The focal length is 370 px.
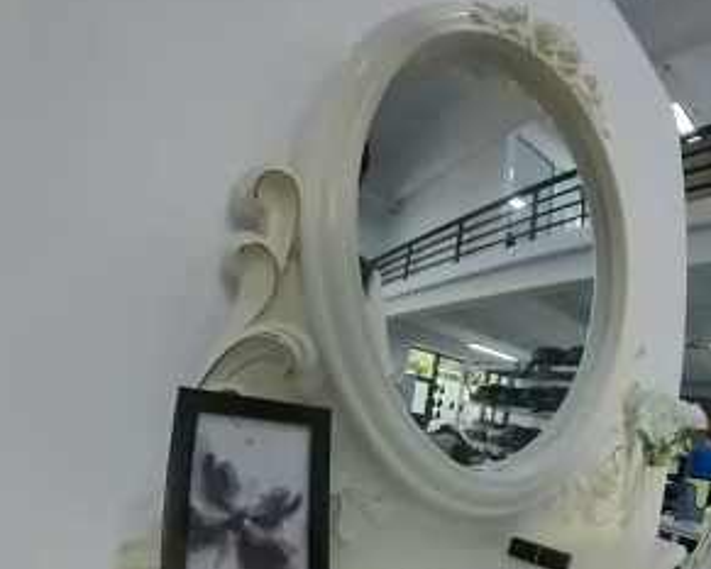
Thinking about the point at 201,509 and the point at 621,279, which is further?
the point at 621,279

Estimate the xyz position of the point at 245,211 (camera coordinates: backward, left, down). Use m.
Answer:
(-0.324, 0.092, -0.063)

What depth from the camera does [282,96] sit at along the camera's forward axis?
15.62 inches

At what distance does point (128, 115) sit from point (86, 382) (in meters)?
0.241

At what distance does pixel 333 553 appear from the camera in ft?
0.897

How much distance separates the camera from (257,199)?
313mm

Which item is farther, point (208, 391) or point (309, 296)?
point (309, 296)

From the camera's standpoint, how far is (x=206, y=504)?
0.211 m

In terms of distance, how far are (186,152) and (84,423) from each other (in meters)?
0.253

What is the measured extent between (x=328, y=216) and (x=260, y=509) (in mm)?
234

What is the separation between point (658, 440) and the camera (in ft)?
1.527

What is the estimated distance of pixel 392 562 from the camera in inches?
11.40

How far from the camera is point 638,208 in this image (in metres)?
0.602

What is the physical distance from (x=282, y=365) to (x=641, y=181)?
2.513 feet

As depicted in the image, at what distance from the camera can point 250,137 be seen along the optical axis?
1.232 feet

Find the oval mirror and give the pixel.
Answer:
(480, 289)

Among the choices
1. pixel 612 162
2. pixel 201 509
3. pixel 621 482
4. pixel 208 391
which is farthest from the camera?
pixel 612 162

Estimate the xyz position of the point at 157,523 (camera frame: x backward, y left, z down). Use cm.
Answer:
(-22.9, 15.9, 16.7)
